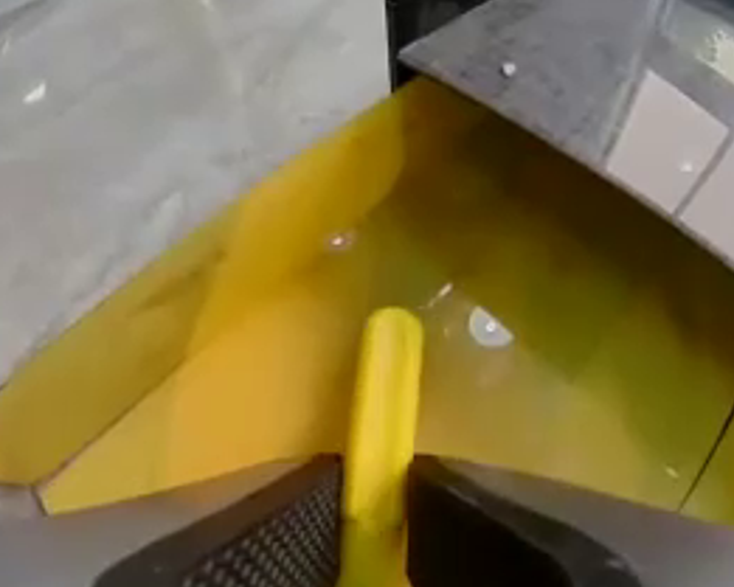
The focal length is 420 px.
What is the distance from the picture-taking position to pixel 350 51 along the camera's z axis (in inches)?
8.13

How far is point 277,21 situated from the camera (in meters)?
0.231

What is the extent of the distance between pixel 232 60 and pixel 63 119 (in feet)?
0.362

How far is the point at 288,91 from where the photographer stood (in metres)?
0.196

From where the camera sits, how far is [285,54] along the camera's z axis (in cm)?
21.2

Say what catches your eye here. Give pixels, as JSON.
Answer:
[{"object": "drawer floor", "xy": [594, 304]}]

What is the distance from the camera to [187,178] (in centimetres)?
17.6

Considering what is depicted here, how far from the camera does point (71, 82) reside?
0.230 m

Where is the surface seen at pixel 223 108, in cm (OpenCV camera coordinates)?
(-7.3, -9.2, 19.5)

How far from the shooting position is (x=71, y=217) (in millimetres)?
173

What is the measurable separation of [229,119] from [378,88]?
0.074m

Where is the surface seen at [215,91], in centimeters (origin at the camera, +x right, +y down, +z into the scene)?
(-8.1, -10.6, 20.3)

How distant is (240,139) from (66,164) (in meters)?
0.101

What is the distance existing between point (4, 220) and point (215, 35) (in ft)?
0.543

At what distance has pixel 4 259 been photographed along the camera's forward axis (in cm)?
16.7
